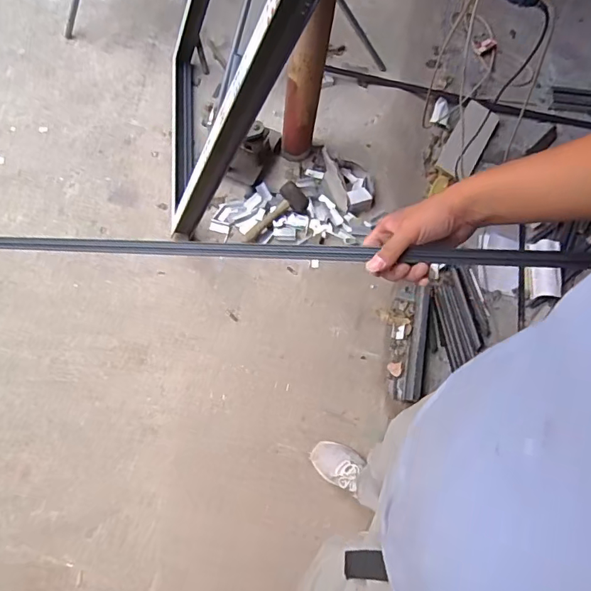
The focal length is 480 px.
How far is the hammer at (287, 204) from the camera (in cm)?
162.4
